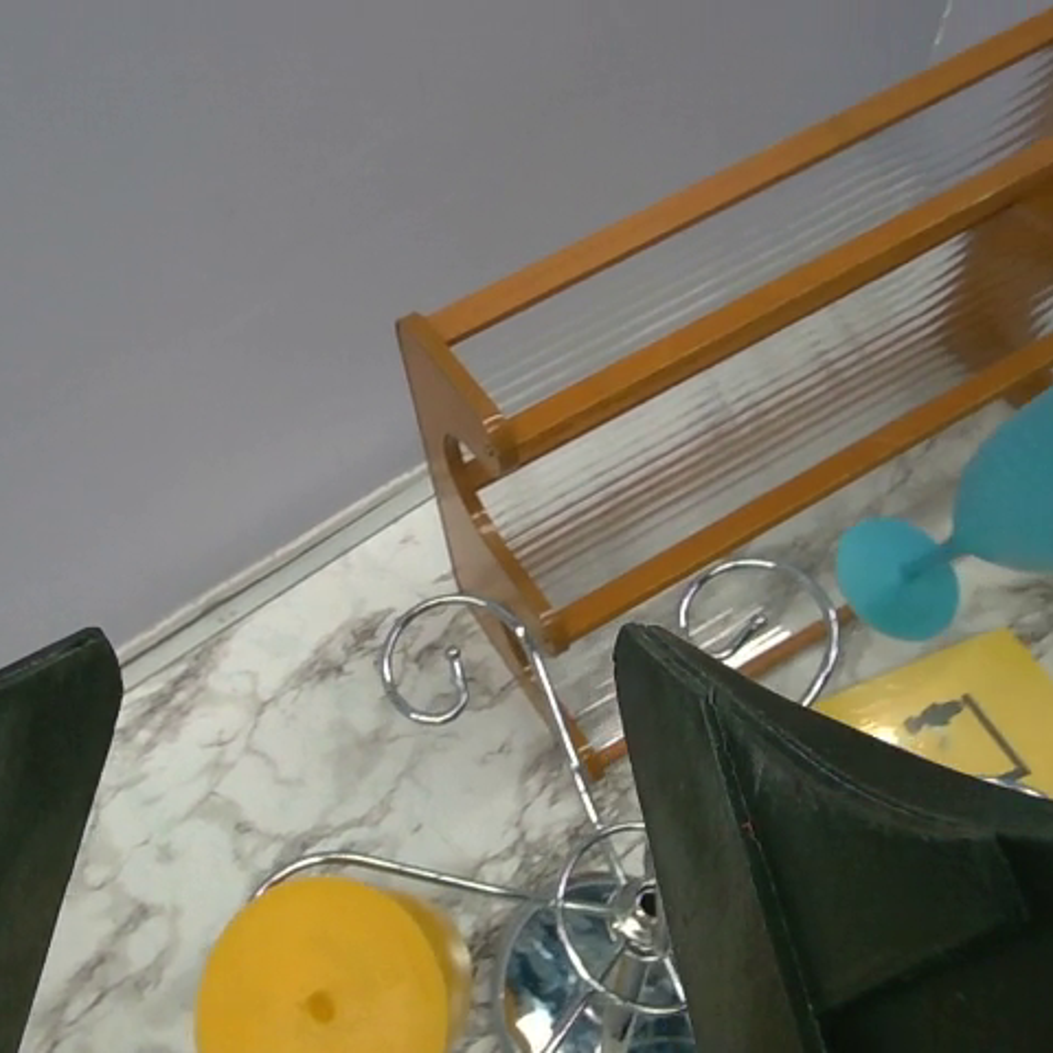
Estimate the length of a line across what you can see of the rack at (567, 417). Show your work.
Real span ~ 19.9 cm
Edges: (721, 173), (864, 472)
Apparent span = sqrt((864 - 721)**2 + (472 - 173)**2) = 331 px
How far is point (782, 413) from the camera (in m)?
0.744
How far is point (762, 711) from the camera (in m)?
0.100
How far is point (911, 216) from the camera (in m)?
0.445
